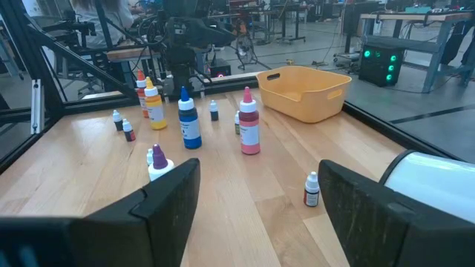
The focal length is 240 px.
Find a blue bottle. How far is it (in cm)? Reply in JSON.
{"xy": [188, 121], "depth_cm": 43.1}
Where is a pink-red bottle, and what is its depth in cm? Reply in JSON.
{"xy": [249, 124], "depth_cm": 40.0}
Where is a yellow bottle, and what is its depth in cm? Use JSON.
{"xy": [153, 106], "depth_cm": 51.6}
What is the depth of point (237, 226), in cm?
28.7
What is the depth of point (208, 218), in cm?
30.3
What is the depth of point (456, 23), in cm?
260.9
